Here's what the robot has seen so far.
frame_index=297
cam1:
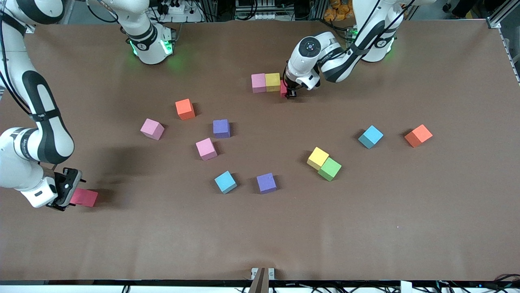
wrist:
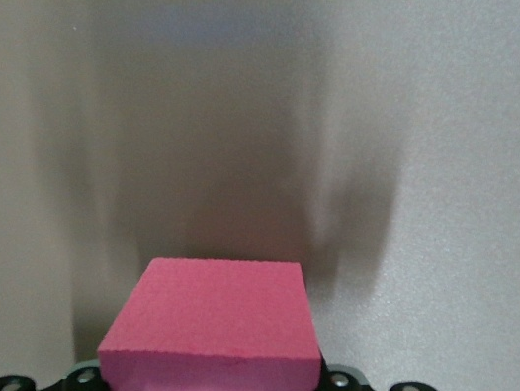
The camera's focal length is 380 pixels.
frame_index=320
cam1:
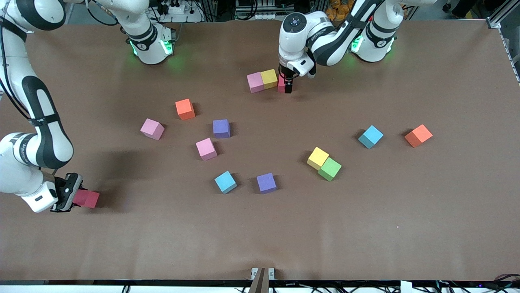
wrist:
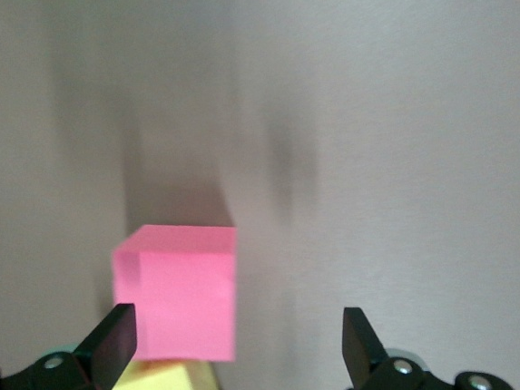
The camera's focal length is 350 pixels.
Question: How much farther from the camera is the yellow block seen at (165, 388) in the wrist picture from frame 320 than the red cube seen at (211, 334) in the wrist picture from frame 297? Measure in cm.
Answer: 7.6 cm

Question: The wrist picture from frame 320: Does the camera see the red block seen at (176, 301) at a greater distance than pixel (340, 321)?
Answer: nope

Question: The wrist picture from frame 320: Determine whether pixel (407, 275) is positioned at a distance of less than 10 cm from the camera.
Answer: nope

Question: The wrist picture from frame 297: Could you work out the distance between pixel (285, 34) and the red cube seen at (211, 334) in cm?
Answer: about 10.2 cm

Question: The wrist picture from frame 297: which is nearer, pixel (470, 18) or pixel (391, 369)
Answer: pixel (470, 18)

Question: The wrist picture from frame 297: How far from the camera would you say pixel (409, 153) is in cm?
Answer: about 13.7 cm

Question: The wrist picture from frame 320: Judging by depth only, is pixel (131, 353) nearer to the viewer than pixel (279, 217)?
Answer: yep

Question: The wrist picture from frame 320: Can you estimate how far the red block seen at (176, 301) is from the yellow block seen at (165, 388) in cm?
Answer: about 5.1 cm

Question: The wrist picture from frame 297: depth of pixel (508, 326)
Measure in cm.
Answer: about 14.5 cm

